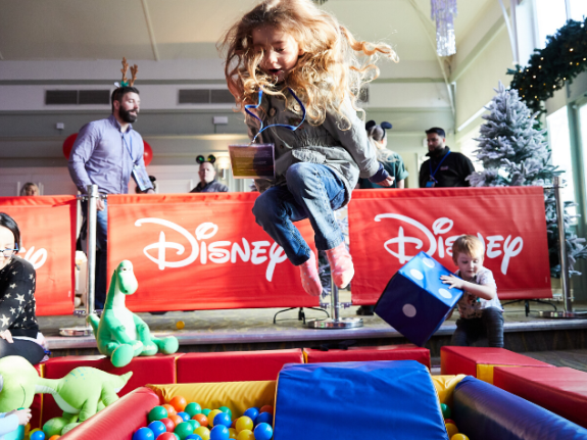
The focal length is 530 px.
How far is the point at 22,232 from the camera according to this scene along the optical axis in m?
3.58

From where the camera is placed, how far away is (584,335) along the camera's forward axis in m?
3.62

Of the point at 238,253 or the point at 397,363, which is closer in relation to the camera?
the point at 397,363

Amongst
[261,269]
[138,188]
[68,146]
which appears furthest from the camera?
[68,146]

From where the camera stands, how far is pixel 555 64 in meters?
5.20

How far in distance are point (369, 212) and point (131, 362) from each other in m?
1.92

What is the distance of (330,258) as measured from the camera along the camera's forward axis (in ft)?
6.55

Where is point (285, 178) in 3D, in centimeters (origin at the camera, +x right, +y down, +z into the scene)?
(-3, -16, 199)

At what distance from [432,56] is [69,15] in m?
6.73

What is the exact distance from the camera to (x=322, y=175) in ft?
6.22

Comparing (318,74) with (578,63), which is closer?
(318,74)

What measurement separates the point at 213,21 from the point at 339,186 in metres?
8.54

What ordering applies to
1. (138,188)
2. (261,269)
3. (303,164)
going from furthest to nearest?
(138,188), (261,269), (303,164)

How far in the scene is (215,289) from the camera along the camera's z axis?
12.0 ft

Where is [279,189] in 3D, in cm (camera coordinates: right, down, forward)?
(-5, -12, 200)

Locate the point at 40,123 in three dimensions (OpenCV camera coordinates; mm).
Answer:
(-4697, -1800, 9939)

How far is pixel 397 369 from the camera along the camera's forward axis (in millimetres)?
1903

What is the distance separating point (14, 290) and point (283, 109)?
152cm

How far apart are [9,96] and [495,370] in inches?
404

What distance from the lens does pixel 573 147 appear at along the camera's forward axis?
247 inches

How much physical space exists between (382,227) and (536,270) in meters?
1.18

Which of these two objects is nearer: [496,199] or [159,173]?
[496,199]

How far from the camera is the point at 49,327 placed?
4052 mm
